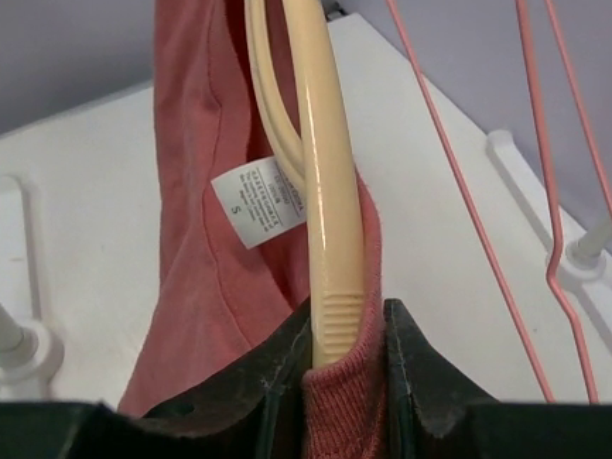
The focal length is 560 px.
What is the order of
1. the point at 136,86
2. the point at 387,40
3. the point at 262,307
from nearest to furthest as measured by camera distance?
1. the point at 262,307
2. the point at 136,86
3. the point at 387,40

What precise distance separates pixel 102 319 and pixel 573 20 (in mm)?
530

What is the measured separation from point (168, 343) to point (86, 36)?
54.3 centimetres

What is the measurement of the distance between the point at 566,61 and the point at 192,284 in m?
0.48

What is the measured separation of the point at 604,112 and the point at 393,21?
0.32 metres

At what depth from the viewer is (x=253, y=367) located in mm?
95

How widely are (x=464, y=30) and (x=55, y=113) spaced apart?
490 mm

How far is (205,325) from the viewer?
0.19 m

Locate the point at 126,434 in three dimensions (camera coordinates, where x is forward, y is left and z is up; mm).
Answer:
(38, 12, -14)

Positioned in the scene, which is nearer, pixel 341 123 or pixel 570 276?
pixel 341 123

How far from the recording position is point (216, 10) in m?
0.22

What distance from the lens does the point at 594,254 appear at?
543 mm

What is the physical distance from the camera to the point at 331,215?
0.394ft

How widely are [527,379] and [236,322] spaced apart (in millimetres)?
423

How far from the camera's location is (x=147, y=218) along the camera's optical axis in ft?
1.94

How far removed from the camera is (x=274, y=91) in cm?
16.6

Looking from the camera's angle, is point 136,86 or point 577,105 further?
point 136,86

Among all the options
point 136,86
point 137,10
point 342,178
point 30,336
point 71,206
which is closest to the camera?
point 342,178

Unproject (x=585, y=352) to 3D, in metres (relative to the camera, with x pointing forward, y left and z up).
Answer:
(0.524, -0.280, -0.124)

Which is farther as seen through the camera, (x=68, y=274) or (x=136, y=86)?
(x=136, y=86)

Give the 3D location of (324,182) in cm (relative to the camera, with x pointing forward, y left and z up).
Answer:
(12.3, -0.4, 1.0)

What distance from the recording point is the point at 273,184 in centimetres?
17.4

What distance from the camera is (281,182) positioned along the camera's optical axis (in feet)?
0.57
